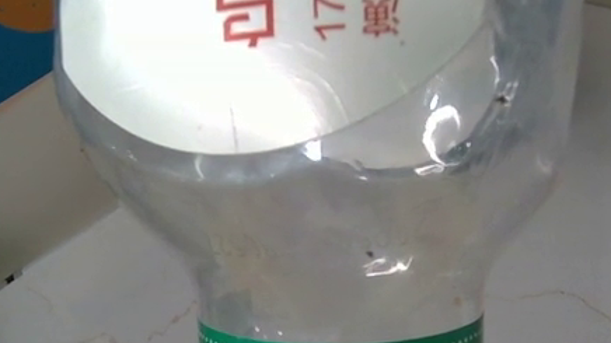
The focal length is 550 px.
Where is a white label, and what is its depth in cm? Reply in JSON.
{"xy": [233, 25], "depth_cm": 6.0}
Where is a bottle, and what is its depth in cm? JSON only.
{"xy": [320, 91], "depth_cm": 5.9}
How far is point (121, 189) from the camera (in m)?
0.069
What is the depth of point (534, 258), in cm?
37.8
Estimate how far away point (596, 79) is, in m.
0.480
